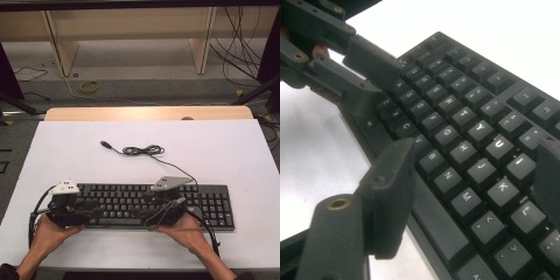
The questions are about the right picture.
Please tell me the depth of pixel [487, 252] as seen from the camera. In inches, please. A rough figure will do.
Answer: 5
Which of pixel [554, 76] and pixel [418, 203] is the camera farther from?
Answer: pixel [554, 76]
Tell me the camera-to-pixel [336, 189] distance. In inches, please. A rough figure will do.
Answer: 8
